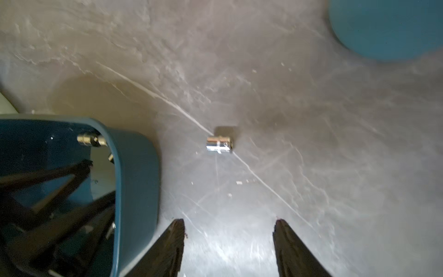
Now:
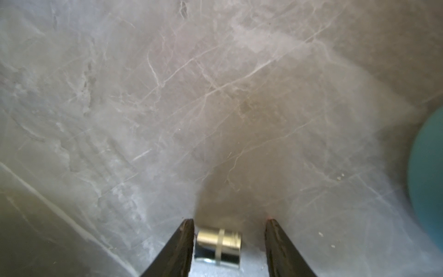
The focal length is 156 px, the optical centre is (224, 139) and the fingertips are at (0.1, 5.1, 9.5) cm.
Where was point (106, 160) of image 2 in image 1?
[161, 51]
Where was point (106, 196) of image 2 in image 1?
[162, 71]
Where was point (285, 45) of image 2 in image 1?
out of view
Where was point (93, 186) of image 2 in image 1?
[155, 67]
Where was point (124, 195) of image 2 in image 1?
[172, 68]
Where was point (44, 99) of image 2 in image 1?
[125, 26]
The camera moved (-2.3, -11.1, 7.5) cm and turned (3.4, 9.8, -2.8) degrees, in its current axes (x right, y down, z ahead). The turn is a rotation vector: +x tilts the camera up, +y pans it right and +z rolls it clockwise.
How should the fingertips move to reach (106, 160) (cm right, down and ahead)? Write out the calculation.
In image 1: (161, 51)
Lens distortion: small, but non-square pixels can throw off triangulation
Depth ≈ 11.3 cm
Right of the camera = (x - centre x) · depth / focal length = (106 - 224) · 11.3 / 156 = -8.5 cm
Down from the camera = (y - centre y) · depth / focal length = (160 - 139) · 11.3 / 156 = 1.5 cm
From the fingertips = (right, down, depth) - fingertips = (-8.5, 1.5, 11.3) - (0.1, 5.1, 9.5) = (-8.6, -3.6, 1.8) cm
Between the fingers? no
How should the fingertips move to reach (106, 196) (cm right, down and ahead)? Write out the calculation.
In image 1: (162, 71)
Lens distortion: small, but non-square pixels can throw off triangulation
Depth ≈ 11.1 cm
Right of the camera ≈ -8.4 cm
Down from the camera ≈ 3.8 cm
From the fingertips = (right, down, depth) - fingertips = (-8.4, 3.8, 11.1) - (0.1, 5.1, 9.5) = (-8.5, -1.3, 1.6) cm
Between the fingers? no
